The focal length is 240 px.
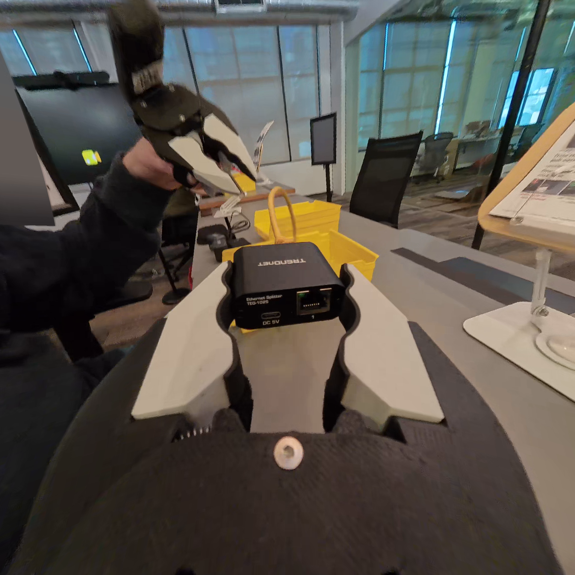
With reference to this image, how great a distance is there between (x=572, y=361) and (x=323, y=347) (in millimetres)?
326

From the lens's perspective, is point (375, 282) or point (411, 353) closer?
point (411, 353)

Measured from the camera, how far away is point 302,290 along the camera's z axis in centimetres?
10.8

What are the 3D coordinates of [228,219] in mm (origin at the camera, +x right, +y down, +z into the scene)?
(-349, -404, 1437)

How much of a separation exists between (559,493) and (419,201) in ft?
14.565

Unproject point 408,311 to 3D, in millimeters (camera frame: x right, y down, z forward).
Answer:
(231, 46, 461)

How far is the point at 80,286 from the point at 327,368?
0.445 metres

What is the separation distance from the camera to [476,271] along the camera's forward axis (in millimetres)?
559

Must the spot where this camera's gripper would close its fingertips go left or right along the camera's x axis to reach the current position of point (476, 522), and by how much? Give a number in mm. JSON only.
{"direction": "right", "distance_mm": 32}

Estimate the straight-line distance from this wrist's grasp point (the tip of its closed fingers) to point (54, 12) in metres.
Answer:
5.090

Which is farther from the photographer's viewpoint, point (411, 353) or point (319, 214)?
point (319, 214)

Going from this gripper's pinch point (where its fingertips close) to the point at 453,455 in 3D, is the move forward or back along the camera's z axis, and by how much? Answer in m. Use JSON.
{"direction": "back", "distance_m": 0.099}

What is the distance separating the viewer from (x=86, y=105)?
2.755m

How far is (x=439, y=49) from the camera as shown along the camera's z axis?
4794 mm

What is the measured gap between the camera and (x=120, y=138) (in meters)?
2.958

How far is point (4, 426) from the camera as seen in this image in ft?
0.680

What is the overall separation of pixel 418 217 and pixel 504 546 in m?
3.763

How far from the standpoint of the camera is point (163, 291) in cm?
222.0

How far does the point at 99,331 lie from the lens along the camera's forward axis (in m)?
1.794

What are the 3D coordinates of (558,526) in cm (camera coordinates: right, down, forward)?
(22.1, 19.5, 19.6)

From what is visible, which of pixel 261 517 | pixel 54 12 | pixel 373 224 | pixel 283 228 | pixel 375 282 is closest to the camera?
pixel 261 517

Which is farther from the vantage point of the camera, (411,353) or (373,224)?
(373,224)

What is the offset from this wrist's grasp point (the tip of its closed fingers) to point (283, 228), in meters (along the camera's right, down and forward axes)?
(-0.014, -0.193, 0.696)

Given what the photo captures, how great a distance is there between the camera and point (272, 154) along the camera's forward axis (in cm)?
490.0

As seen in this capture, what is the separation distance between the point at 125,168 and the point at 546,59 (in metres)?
6.763

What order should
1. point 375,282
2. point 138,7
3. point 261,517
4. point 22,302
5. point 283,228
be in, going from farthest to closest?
point 283,228, point 375,282, point 22,302, point 138,7, point 261,517

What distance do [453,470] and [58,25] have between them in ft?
18.805
